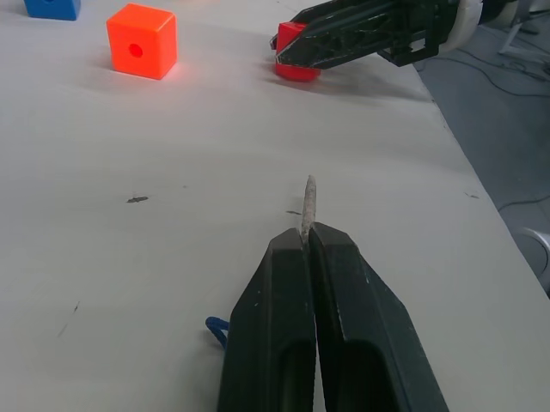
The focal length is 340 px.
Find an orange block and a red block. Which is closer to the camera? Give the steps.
Orange block: at (142, 30), depth ≈ 17.6 cm
Red block: at (289, 30), depth ≈ 20.4 cm
Depths: 17.6 < 20.4
Closer to the camera: orange block
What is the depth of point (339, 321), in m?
0.060
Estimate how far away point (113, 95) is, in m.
0.180
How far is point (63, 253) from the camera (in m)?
0.111
